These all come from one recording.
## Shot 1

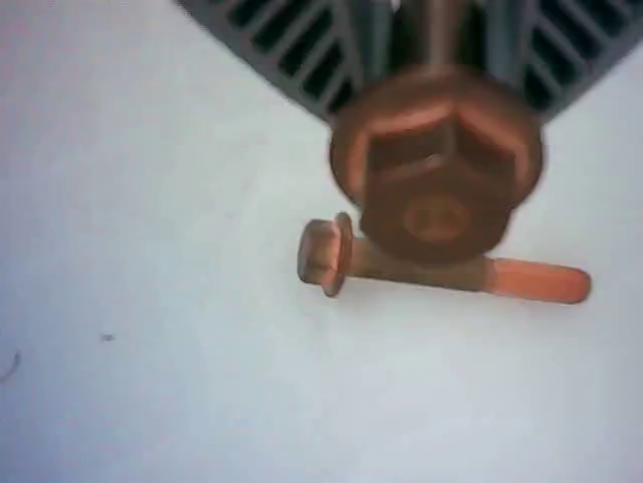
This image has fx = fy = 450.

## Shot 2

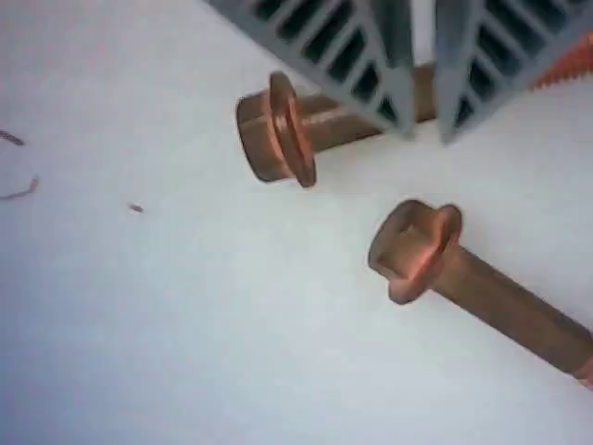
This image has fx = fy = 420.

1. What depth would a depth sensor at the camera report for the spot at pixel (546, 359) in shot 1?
Looks like 22.8 centimeters.
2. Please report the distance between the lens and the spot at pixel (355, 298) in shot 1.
24.4 centimeters, roughly.
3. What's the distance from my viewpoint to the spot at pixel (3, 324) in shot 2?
The depth is 17.4 centimeters.
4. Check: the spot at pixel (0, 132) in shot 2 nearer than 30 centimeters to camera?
Yes.
